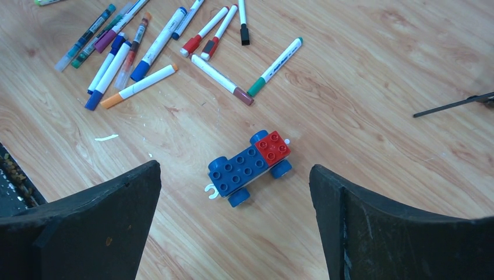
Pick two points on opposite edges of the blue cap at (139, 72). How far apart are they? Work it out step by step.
Physical size: about 3.2 cm
Endpoints: (134, 80), (146, 63)
Size in the image = sqrt((146 - 134)^2 + (80 - 63)^2) = 21 px
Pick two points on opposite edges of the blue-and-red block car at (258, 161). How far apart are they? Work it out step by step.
Physical size: about 10.2 cm
Endpoints: (214, 190), (289, 142)
Size in the image = sqrt((289 - 214)^2 + (190 - 142)^2) = 89 px
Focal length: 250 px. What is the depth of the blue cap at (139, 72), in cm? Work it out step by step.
Depth = focal length * physical size / size in the image = 250 * 3.2 / 21 = 38.1 cm
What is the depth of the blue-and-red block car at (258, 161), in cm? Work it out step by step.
Depth = focal length * physical size / size in the image = 250 * 10.2 / 89 = 28.7 cm
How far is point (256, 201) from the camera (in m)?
0.321
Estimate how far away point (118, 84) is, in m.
0.370
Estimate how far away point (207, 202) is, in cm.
32.2
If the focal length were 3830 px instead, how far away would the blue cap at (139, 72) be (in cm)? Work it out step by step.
Depth = focal length * physical size / size in the image = 3830 * 3.2 / 21 = 583.6 cm
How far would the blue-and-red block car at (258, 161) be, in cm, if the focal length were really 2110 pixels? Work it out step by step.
Depth = focal length * physical size / size in the image = 2110 * 10.2 / 89 = 241.8 cm
